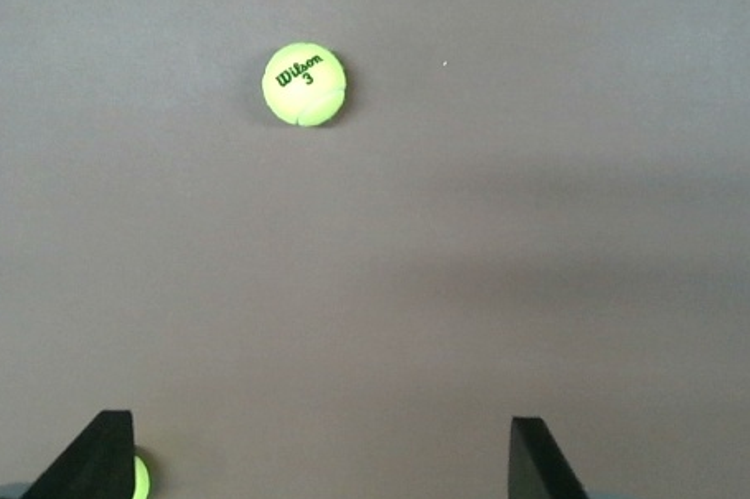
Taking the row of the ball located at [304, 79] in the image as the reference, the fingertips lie below it.
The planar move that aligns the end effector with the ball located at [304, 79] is 4 cm left and 14 cm up.
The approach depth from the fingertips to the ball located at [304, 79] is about 36 cm.
